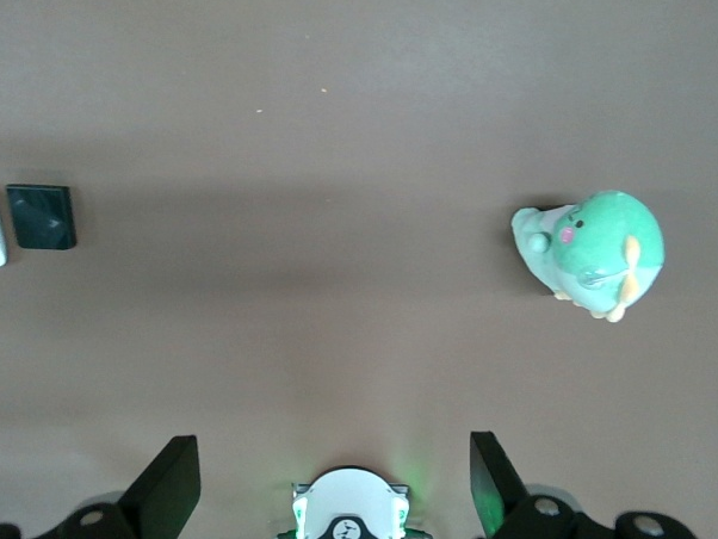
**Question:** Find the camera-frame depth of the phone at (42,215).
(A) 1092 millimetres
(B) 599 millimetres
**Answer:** B

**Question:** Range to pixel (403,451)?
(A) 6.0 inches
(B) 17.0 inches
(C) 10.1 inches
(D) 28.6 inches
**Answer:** D

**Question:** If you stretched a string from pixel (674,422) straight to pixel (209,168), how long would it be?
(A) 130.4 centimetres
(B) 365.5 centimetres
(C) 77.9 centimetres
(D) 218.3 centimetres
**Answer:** C

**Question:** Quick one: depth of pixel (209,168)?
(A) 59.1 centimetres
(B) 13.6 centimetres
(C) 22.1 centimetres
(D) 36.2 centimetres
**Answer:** A

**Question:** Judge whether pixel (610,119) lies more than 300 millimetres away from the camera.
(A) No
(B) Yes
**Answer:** B

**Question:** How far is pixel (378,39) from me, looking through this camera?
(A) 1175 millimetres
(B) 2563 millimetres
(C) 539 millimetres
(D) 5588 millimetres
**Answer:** C

